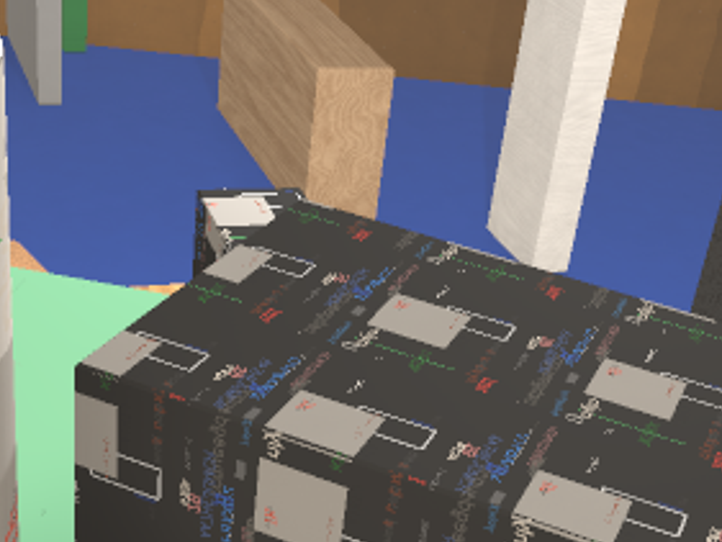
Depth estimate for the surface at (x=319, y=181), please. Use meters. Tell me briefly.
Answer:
2.69 m or so.
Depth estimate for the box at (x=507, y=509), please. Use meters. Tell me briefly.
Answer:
0.24 m or so.
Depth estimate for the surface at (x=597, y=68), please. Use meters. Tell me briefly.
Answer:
2.49 m or so.
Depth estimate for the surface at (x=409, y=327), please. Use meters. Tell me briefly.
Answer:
0.30 m or so.
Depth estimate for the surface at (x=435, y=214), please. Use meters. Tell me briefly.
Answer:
2.87 m or so.
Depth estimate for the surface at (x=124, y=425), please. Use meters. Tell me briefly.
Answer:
0.27 m or so.
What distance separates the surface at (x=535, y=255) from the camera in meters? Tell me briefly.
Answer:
Maybe 2.64 m.
